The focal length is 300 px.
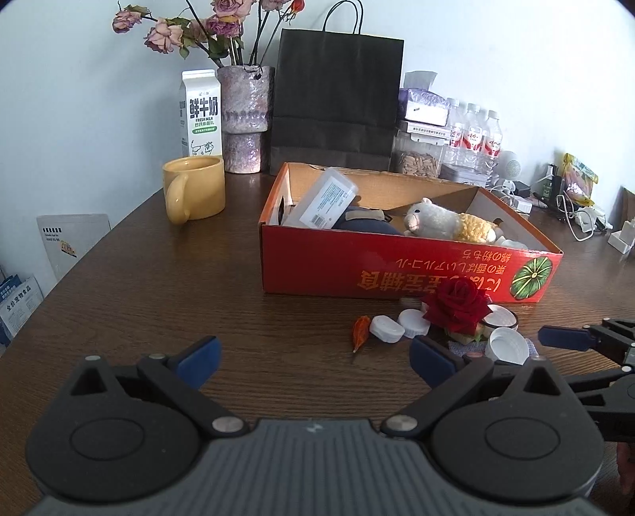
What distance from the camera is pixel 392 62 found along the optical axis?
479mm

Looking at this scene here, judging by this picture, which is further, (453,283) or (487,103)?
(487,103)

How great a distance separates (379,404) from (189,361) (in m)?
0.136

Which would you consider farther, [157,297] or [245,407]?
[157,297]

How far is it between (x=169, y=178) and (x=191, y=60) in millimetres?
438

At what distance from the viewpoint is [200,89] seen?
46.1 cm

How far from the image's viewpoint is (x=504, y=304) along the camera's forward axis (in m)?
0.281

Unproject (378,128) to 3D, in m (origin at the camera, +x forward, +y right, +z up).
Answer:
(0.556, 0.130, 0.282)

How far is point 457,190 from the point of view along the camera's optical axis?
442 mm

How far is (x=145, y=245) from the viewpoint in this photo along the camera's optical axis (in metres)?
0.338

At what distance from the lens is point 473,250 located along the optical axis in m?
0.243

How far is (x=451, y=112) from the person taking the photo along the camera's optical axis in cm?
60.2

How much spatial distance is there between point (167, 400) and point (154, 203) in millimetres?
474

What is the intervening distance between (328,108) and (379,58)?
15.3 centimetres

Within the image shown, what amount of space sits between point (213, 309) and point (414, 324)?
0.574 ft

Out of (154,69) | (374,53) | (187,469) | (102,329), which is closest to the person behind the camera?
(187,469)

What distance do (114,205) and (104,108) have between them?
0.306 m

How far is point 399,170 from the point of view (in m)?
0.609

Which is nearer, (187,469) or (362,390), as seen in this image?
(187,469)

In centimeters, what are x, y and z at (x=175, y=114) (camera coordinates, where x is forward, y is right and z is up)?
(62.7, -35.8, 38.5)

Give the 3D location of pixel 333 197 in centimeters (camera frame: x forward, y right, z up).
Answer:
(28.9, 1.8, 6.7)

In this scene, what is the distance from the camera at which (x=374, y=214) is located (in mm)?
322

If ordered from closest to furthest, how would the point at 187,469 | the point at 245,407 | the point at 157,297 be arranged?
the point at 187,469
the point at 245,407
the point at 157,297
